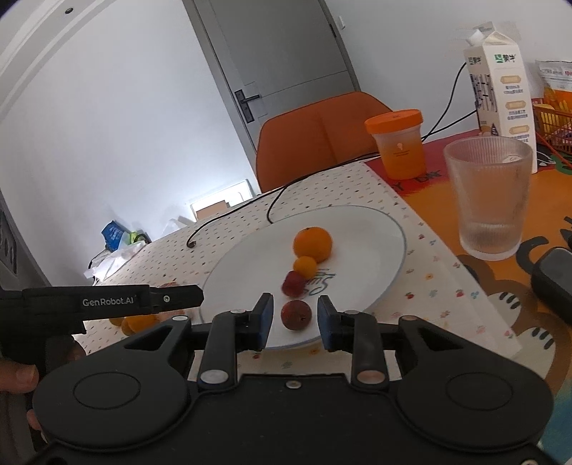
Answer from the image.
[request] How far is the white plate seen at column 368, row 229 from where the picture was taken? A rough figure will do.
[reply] 27 cm
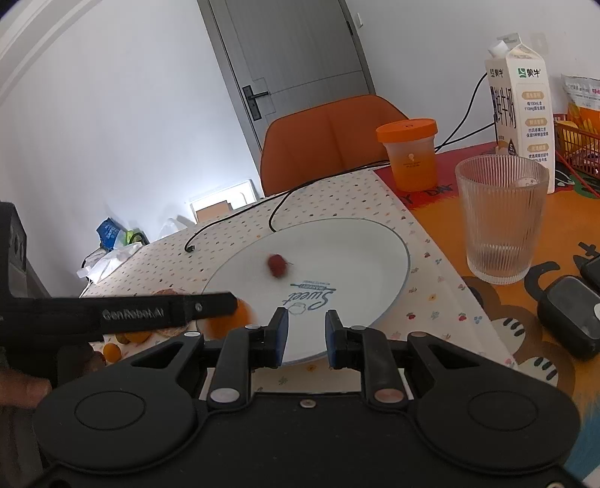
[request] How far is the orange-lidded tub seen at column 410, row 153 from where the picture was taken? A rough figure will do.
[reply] 39 cm
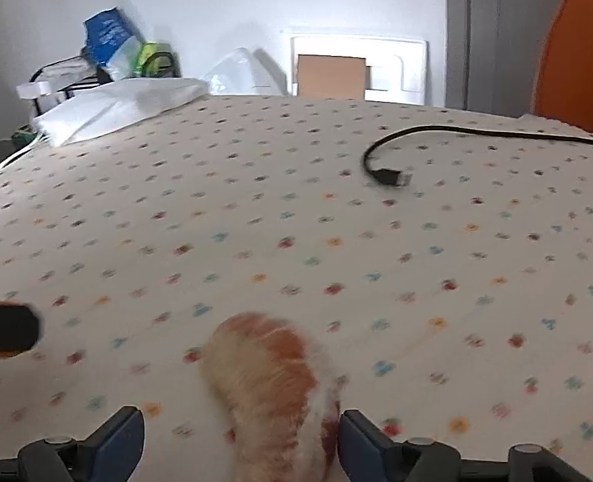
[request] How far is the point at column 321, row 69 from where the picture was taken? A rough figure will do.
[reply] 160 cm
